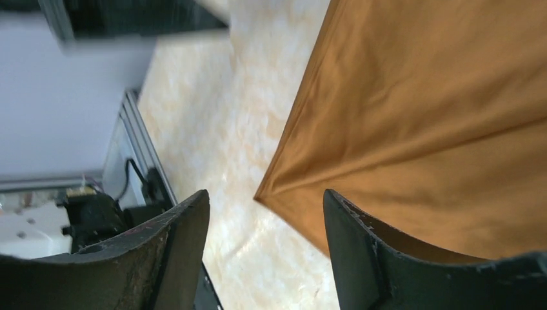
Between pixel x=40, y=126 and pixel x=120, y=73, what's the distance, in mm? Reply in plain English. The real-world distance between pixel x=40, y=126 and pixel x=120, y=73 is approximately 196 mm.
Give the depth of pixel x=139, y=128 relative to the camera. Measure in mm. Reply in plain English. In this image, the depth of pixel x=139, y=128 is roughly 567 mm.
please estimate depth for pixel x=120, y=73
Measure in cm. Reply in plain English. Looking through the camera, pixel x=120, y=73 is about 57.8 cm away.
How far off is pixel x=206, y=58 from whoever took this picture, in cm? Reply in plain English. In camera coordinates, pixel x=206, y=58 has a depth of 39.4 cm.
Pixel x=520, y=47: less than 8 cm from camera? No
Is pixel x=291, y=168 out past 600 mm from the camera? No
